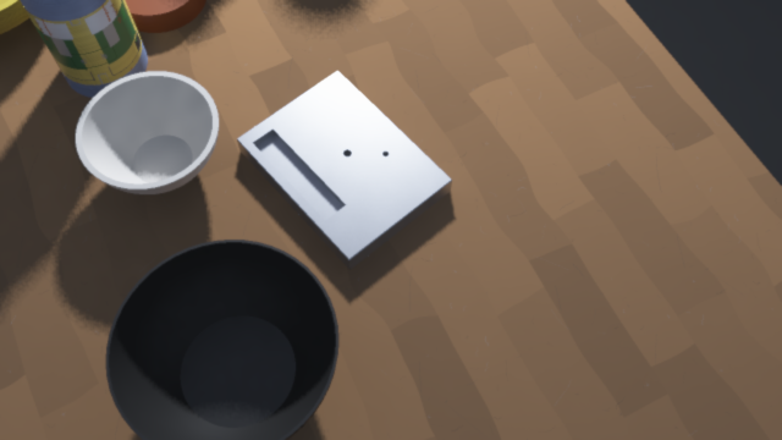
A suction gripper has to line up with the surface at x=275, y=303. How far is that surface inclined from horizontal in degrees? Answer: 50°
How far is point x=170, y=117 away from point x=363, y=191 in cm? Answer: 13.9 cm
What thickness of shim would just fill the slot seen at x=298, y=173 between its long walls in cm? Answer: 1.7 cm
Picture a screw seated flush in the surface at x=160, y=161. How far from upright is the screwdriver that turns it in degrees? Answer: 0°
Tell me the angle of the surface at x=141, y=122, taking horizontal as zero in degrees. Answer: 54°
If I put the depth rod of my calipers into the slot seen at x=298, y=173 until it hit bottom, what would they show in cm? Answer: 0.6 cm
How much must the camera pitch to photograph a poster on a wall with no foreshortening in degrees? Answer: 63°
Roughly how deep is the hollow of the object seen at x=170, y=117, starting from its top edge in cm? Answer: 3.7 cm
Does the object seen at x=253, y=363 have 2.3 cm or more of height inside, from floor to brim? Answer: Yep
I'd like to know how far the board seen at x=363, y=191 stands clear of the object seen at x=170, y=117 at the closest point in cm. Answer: 1.8 cm
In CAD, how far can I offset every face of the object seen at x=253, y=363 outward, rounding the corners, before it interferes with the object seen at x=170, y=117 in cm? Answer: 5.1 cm
